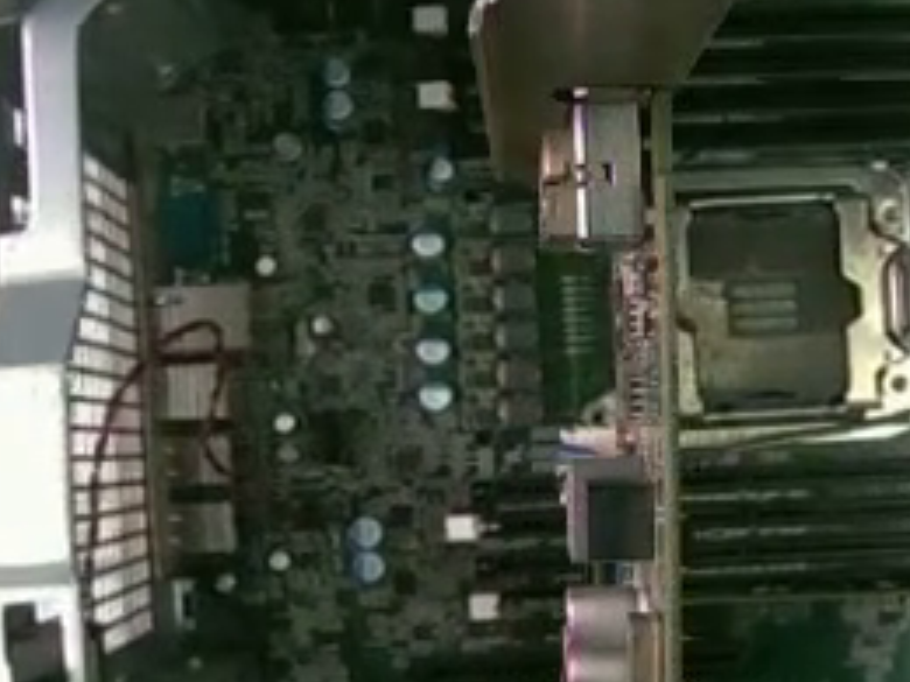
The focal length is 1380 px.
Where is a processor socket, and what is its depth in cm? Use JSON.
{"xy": [792, 264], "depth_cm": 37.9}
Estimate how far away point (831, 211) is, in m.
0.378
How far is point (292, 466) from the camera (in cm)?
37.6
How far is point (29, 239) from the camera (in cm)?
24.2
